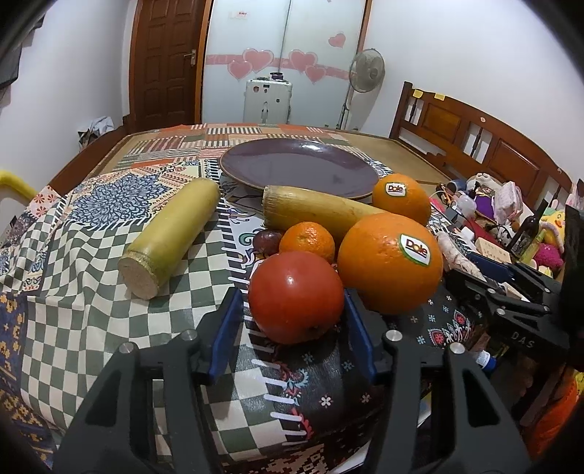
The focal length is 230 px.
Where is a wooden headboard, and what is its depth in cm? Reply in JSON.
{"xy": [474, 138], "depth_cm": 92.5}
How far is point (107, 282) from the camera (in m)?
0.121
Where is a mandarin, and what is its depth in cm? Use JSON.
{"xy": [308, 240], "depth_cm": 13.8}
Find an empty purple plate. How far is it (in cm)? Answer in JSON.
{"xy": [299, 167], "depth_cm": 28.2}
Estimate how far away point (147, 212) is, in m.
0.192
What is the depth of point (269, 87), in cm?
146.2
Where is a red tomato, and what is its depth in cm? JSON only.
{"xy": [295, 297], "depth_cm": 9.0}
